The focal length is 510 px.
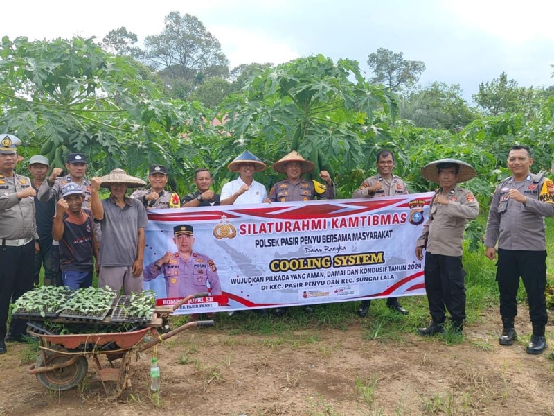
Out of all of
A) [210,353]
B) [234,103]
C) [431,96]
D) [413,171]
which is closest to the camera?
[210,353]

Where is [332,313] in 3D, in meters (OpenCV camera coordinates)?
(0.64, 1.22, 5.95)

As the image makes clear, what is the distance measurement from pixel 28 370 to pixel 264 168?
9.93 ft

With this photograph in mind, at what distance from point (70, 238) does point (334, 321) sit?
2939 millimetres

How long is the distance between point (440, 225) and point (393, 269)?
92cm

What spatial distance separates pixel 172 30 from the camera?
5876 cm

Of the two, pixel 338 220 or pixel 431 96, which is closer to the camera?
pixel 338 220

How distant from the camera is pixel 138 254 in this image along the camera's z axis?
4.99 meters

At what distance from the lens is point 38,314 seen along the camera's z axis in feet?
12.2

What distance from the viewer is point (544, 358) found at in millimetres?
4828

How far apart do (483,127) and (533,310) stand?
579 cm

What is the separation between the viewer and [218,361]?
4.70m

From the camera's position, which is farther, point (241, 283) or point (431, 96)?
point (431, 96)

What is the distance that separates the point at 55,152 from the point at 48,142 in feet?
0.52

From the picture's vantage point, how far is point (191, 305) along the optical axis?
17.9 feet

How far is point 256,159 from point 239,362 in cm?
215

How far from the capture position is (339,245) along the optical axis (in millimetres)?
5728

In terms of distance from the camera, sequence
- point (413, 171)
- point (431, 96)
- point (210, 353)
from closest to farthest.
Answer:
point (210, 353) < point (413, 171) < point (431, 96)

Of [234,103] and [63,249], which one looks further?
[234,103]

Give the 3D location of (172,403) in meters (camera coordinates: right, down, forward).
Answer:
(-0.79, 1.48, 3.90)

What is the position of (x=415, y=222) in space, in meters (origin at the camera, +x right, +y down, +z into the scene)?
(1.59, 0.16, 5.87)

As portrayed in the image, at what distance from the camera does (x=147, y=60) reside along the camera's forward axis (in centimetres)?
5883

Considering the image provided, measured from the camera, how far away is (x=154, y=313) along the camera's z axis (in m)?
3.95
